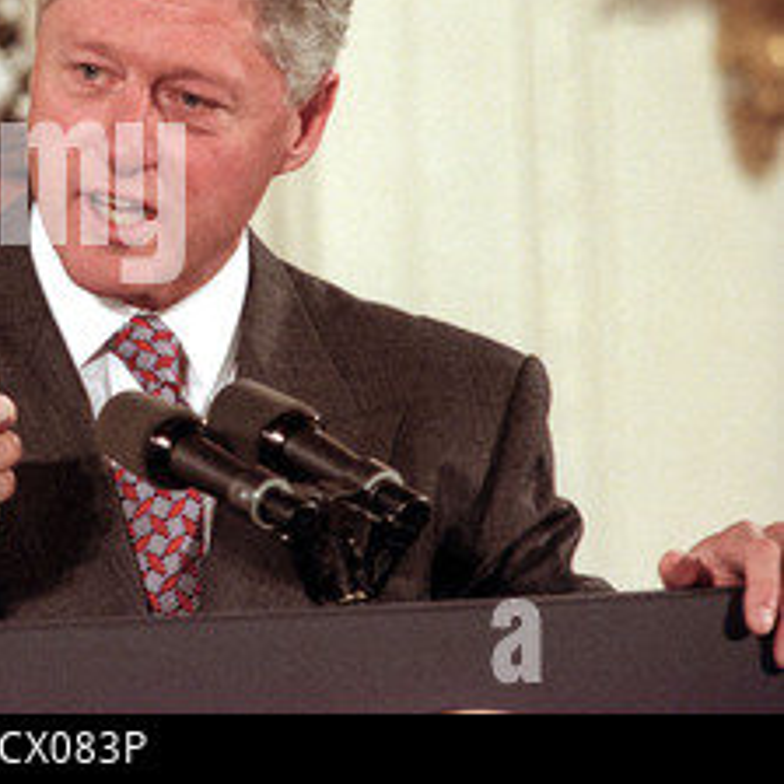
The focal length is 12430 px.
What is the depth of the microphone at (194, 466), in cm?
585.7
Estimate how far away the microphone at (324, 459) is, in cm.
586.1
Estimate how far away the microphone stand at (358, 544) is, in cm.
586.1
